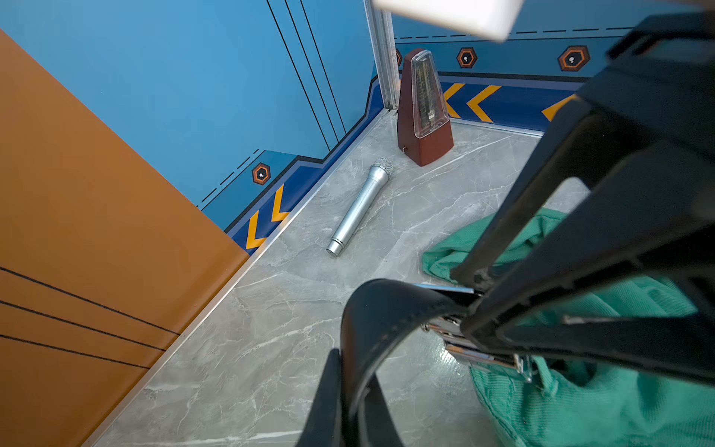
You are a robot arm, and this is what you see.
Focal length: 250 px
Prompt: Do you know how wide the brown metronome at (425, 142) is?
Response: Approximately 96 millimetres

